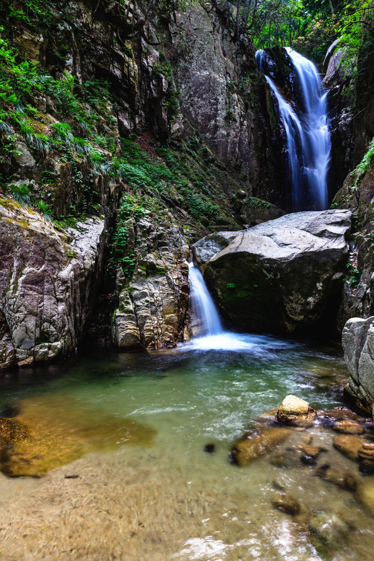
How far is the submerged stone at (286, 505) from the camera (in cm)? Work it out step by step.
Opposite edges: (274, 498), (300, 510)
Physical span: about 23.1 cm
Span in the image = sqrt((300 - 274)^2 + (510 - 498)^2) = 29 px
Focal length: about 270 px
Depth = focal length * physical span / span in the image = 270 * 23.1 / 29 = 215.1 cm
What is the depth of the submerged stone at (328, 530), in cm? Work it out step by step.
Opposite edges: (311, 517), (340, 541)
Physical span: about 27.4 cm
Span in the image = sqrt((340 - 311)^2 + (541 - 517)^2) = 38 px
Depth = focal length * physical span / span in the image = 270 * 27.4 / 38 = 194.7 cm
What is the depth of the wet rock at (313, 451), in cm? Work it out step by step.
Opposite edges: (300, 445), (326, 450)
Physical span: about 27.7 cm
Span in the image = sqrt((326 - 300)^2 + (450 - 445)^2) = 26 px
Depth = focal length * physical span / span in the image = 270 * 27.7 / 26 = 287.7 cm
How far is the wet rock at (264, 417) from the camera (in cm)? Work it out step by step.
Opposite edges: (253, 426), (278, 408)
Physical span: about 40.3 cm
Span in the image = sqrt((278 - 253)^2 + (426 - 408)^2) = 31 px
Depth = focal length * physical span / span in the image = 270 * 40.3 / 31 = 351.0 cm
